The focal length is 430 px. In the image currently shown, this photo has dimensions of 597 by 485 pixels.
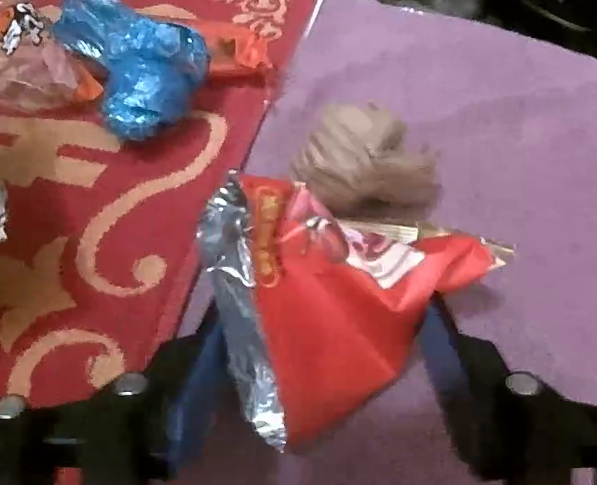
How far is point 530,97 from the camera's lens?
0.256m

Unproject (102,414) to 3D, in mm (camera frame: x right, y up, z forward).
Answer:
(-36, -33, 70)

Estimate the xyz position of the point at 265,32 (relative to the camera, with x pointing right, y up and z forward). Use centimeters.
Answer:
(-2.4, 14.4, 27.2)

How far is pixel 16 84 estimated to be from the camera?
175 mm

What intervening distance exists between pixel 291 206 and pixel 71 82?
0.158m

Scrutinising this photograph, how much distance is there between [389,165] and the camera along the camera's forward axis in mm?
149

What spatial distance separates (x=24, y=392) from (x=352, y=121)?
0.154m

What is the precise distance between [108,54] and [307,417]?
0.191 metres

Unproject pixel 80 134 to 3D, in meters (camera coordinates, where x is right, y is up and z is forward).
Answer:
(-0.114, 0.053, 0.198)

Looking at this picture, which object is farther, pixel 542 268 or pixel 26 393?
pixel 542 268

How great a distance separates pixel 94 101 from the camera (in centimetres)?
20.0

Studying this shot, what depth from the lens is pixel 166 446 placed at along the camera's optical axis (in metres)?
0.068

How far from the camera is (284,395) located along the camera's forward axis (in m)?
0.101

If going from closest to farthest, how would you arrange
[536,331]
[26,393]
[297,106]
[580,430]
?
[580,430] < [26,393] < [536,331] < [297,106]

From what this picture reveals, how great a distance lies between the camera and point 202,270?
15.9 centimetres

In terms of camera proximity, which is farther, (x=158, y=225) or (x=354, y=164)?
(x=158, y=225)

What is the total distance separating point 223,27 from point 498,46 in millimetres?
220

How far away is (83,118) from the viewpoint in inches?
8.08

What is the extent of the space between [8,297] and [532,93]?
1.073 feet

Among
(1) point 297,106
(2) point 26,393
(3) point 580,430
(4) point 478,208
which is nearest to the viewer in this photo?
(3) point 580,430

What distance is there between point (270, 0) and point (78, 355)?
0.284 m

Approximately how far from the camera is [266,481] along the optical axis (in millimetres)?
115

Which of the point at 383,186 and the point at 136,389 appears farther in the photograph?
the point at 383,186
